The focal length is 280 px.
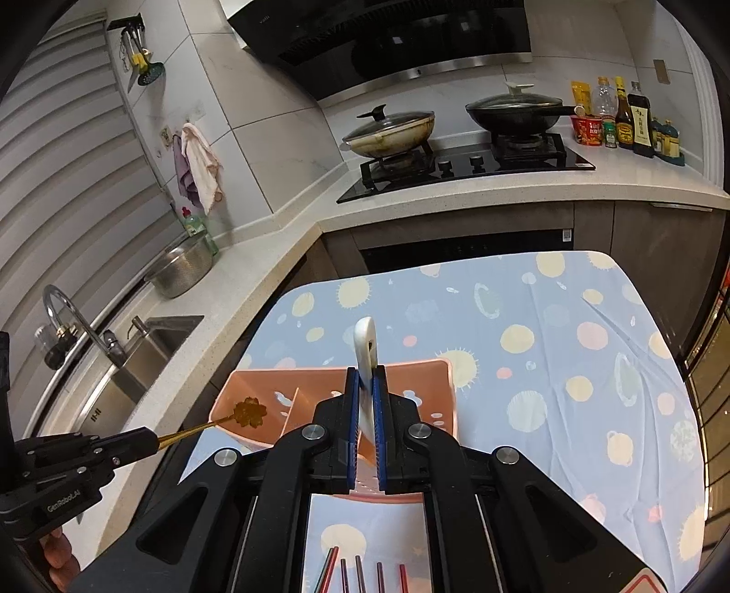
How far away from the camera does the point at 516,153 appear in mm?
660

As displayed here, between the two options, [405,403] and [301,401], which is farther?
[301,401]

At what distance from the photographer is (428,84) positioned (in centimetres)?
83.3

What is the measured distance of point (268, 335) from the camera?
0.510 metres

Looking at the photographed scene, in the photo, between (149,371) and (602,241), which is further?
(149,371)

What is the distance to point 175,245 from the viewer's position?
90.3cm

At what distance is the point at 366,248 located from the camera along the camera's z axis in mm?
782

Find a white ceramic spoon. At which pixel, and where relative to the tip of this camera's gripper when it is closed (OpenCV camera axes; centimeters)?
[367, 347], offset (-0.1, -2.1, -2.1)

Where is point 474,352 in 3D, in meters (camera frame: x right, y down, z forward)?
(0.134, 0.058, 0.333)

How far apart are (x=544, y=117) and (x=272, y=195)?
831 millimetres

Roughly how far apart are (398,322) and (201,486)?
0.378 m

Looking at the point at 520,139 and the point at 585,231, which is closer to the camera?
the point at 585,231

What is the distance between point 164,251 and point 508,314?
1113 millimetres

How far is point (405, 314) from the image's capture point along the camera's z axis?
42.4 centimetres

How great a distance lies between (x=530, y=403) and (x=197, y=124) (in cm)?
102.9

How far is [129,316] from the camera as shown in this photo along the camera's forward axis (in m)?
0.707

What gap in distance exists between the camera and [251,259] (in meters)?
0.715

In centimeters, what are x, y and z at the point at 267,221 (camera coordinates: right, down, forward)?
(-30.7, -26.1, 80.7)
